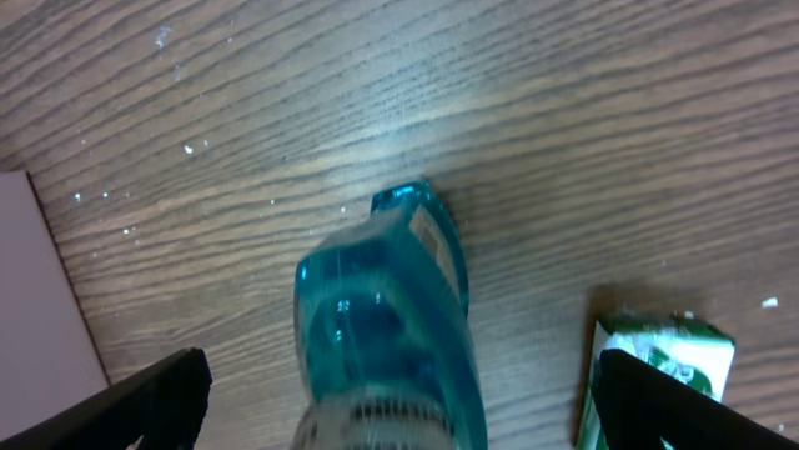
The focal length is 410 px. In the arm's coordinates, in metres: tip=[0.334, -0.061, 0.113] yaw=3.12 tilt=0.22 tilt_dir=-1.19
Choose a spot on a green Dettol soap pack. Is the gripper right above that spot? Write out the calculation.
Green Dettol soap pack: pixel (678, 344)
Going straight down, the gripper lands at: (417, 238)
Offset right in the image ≈ 0.121 m
Offset up in the image ≈ -0.039 m
Image right, in the arm's axes = (cos(yaw), sin(yaw)) = (cos(3.12), sin(3.12)) = (-1.000, 0.022)
Image up, in the arm's axes = (-sin(yaw), cos(yaw)) = (-0.022, -1.000)
Move = offset right * image right + offset up * image up = 0.121 * (-1.000, 0.022) + (-0.039) * (-0.022, -1.000) = (-0.120, 0.042) m
Goal = tip + move = (0.334, -0.061) + (-0.120, 0.042) = (0.214, -0.019) m
Distance to move = sqrt((-0.120)^2 + 0.042^2) = 0.127 m
Lined up (within 0.02 m)? 0.127 >= 0.02, so no
